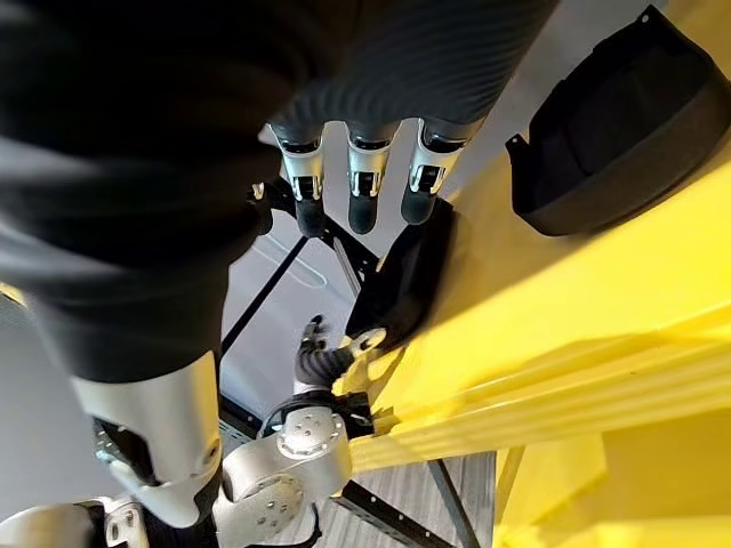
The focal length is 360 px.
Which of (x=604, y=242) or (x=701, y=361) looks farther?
(x=604, y=242)

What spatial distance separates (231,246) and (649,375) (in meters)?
0.233

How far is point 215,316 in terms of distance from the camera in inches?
2.93

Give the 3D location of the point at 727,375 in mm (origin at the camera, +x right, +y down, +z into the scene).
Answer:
(188, 42, 176)

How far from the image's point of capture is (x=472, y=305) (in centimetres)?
35.9

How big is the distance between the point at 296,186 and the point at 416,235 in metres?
0.360

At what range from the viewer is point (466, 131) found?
0.115 m

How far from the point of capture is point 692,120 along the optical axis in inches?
8.00

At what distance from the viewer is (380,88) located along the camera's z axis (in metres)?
0.082

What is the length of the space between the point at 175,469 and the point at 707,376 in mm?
245

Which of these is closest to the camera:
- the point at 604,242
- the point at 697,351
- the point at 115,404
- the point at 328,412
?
the point at 115,404

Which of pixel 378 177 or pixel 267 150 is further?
pixel 378 177

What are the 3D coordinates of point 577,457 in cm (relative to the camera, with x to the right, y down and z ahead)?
(35.3, 25.6, 55.8)

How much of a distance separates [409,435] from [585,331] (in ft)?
0.599

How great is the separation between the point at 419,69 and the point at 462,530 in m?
0.706

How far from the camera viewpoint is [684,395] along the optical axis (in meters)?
0.195

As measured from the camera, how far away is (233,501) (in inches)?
10.83

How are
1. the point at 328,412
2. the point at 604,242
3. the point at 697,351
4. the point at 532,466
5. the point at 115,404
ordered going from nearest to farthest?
the point at 115,404 → the point at 697,351 → the point at 604,242 → the point at 328,412 → the point at 532,466

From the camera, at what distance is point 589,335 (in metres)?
0.220

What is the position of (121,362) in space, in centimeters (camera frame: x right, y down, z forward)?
(-4.5, 1.4, 7.1)

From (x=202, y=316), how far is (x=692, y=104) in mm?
281

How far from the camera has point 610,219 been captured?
0.251 meters

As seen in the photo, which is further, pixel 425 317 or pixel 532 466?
pixel 532 466
